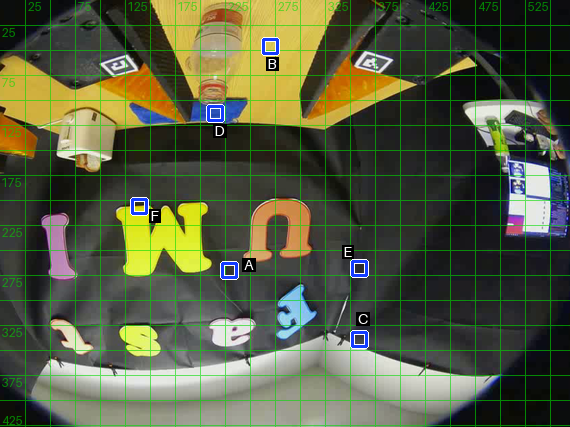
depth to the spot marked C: 106.8 cm
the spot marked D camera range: 52.8 cm
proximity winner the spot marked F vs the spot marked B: the spot marked B
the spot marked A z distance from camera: 77.6 cm
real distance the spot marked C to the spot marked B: 152.5 cm
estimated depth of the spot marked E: 100.7 cm
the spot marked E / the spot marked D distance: 97.1 cm
